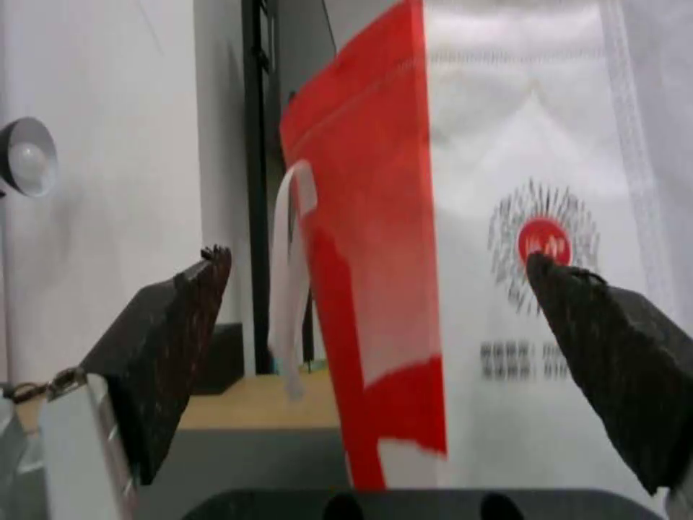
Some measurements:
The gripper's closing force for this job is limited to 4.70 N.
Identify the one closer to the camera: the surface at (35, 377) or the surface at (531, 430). the surface at (531, 430)
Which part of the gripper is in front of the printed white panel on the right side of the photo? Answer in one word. Finger
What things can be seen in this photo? A red and white bag with a white handle, two dark gripper fingers, a round lamp-like object on the left, and a light wooden surface are in view.
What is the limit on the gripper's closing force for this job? The gripper's closing force is limited to 4.70 N.
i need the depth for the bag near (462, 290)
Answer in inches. 6.1 inches
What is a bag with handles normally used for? Carrying things
